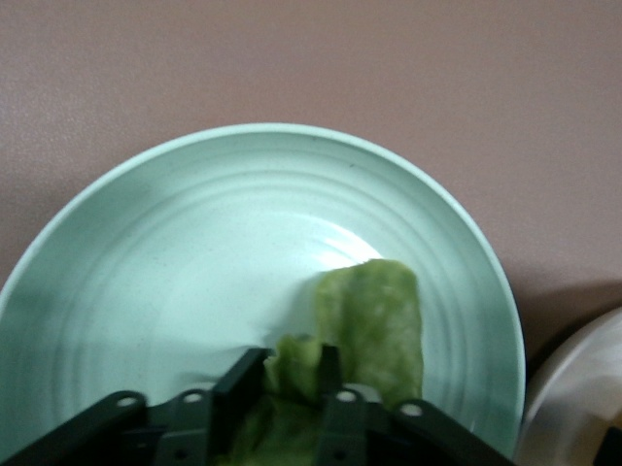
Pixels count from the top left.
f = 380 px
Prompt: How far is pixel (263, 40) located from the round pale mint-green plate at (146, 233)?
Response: 9.2 centimeters

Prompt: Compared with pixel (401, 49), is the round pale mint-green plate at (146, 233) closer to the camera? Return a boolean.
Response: True

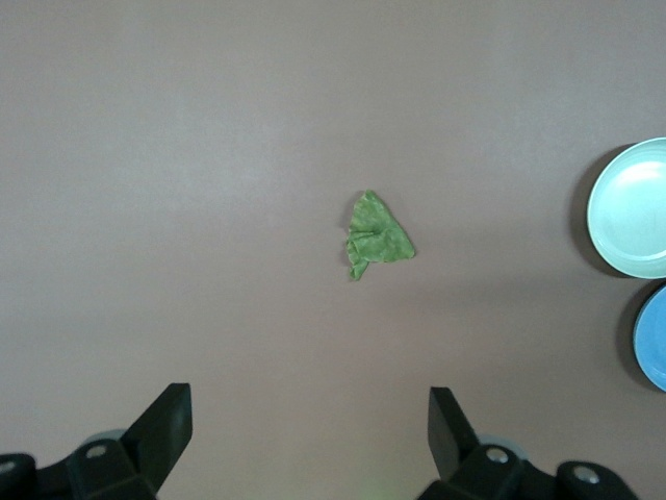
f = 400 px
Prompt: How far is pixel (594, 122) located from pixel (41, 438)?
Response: 99.2 centimeters

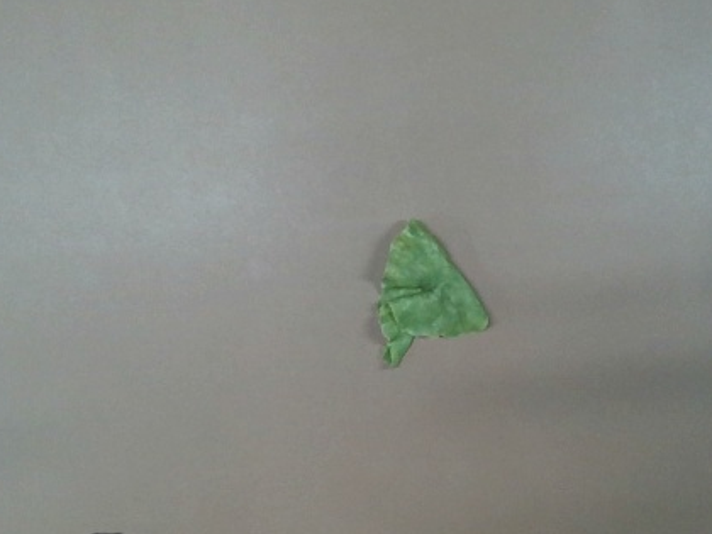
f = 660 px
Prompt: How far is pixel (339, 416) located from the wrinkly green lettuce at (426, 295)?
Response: 14.0 centimeters

